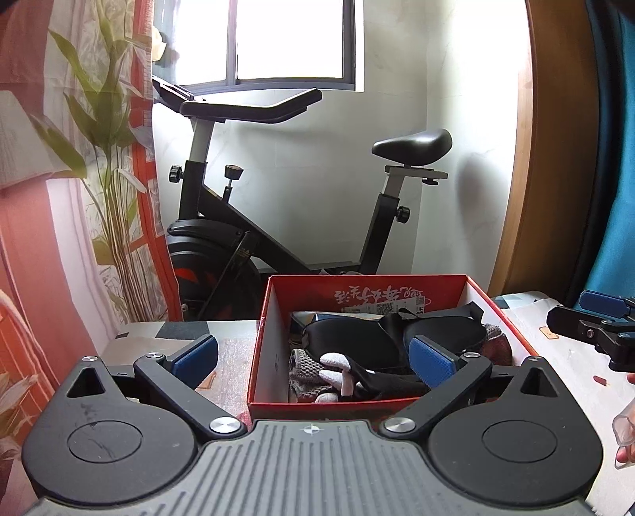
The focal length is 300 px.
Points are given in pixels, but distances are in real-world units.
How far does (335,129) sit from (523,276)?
813 millimetres

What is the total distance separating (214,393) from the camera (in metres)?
0.371

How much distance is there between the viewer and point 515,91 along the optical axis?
0.503 m

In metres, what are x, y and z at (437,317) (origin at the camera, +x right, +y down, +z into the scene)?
(0.159, 0.065, 0.352)

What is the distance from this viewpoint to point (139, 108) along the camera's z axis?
50.9 centimetres

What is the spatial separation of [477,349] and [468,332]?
2.5cm

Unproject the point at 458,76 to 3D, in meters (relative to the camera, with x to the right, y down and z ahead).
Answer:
(0.481, -0.630, 0.744)

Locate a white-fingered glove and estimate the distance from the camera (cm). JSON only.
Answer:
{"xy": [337, 373], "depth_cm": 25.4}

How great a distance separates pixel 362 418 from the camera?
22.0 centimetres

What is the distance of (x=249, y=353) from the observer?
17.83 inches

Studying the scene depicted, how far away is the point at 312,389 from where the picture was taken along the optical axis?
263 mm

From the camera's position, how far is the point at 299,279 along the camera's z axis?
416 mm

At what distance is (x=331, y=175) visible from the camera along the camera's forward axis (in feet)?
3.588

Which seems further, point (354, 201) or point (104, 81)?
point (354, 201)

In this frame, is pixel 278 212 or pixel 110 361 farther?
pixel 278 212

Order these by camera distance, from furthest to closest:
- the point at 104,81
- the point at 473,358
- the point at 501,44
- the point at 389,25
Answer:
the point at 389,25 > the point at 501,44 > the point at 104,81 > the point at 473,358

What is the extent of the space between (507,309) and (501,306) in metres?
0.017

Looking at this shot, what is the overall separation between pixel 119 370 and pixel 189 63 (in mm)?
1374

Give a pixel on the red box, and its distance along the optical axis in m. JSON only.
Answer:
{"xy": [330, 397], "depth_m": 0.237}

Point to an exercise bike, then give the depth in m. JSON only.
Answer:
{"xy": [263, 243], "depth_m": 0.891}
